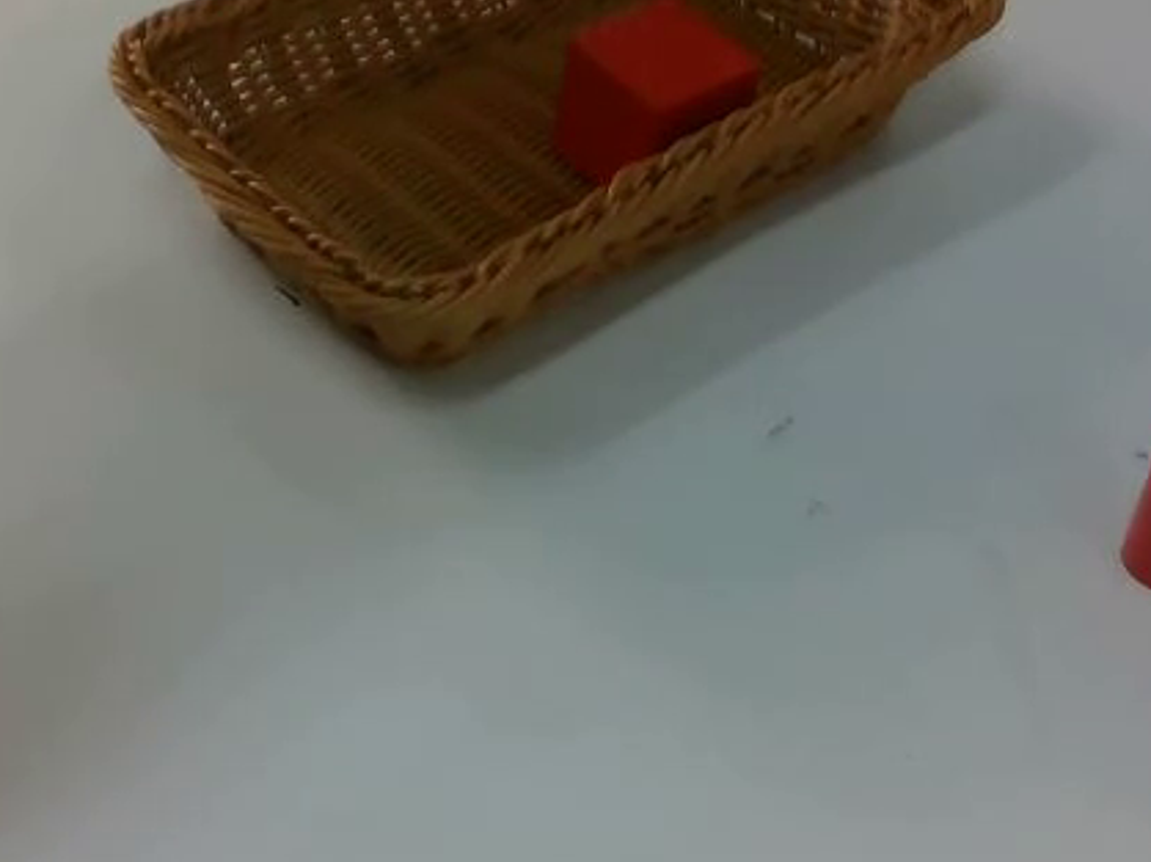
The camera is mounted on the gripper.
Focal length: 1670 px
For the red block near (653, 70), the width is 6.6 centimetres.
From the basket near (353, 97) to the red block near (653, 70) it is 13.4 centimetres.
